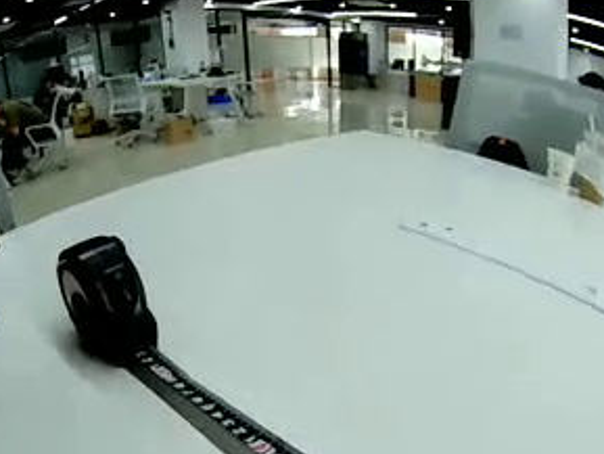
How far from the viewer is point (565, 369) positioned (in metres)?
0.306

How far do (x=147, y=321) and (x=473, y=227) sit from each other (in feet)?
1.445

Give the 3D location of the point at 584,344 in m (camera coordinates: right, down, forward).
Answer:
(0.263, 0.086, 0.338)

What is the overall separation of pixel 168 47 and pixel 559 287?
587.8 centimetres

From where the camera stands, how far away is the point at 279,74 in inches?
219.41

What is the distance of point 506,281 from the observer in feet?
1.431

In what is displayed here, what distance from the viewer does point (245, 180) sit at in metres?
0.725

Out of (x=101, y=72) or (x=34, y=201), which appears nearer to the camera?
(x=34, y=201)

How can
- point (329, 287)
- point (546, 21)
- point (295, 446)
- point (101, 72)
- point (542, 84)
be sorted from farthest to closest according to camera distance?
point (101, 72) > point (546, 21) > point (542, 84) > point (329, 287) > point (295, 446)

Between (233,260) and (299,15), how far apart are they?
19.890 ft

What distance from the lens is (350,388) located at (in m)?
0.280

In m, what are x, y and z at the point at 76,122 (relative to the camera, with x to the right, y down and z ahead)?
(-2.515, -1.346, 4.597)

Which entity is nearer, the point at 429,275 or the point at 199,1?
the point at 429,275

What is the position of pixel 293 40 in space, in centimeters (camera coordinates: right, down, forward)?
(-2.5, -252.1, 559.8)

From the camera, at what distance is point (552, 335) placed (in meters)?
0.348

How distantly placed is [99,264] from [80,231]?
0.999 ft

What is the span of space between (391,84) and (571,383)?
234.41 inches

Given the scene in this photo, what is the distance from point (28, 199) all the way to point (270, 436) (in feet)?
11.636

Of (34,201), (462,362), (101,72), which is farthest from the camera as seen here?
(101,72)

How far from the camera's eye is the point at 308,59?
570.9cm

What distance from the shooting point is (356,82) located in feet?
18.633

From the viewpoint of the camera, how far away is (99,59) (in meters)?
5.178

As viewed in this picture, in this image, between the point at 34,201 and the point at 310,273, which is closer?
the point at 310,273
